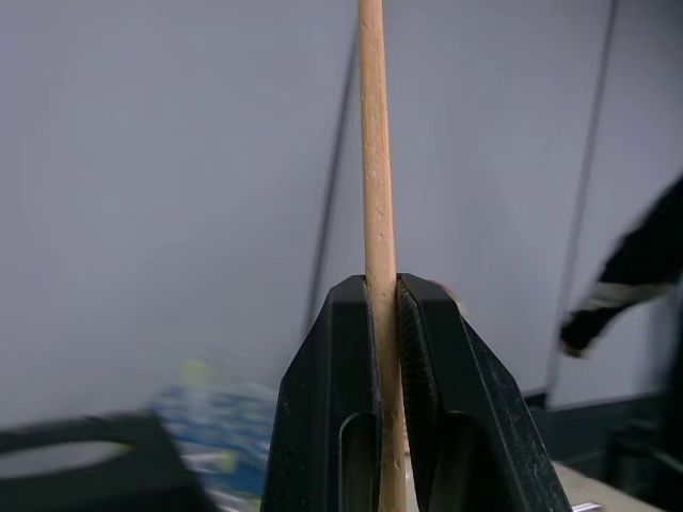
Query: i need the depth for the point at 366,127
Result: I'd estimate 9.8 centimeters.
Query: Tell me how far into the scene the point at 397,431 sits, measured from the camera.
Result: Maybe 8.1 centimeters.
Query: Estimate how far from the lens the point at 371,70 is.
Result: It's about 10.0 centimeters away.
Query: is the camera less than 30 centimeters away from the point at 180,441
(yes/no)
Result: no
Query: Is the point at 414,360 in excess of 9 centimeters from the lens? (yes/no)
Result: no
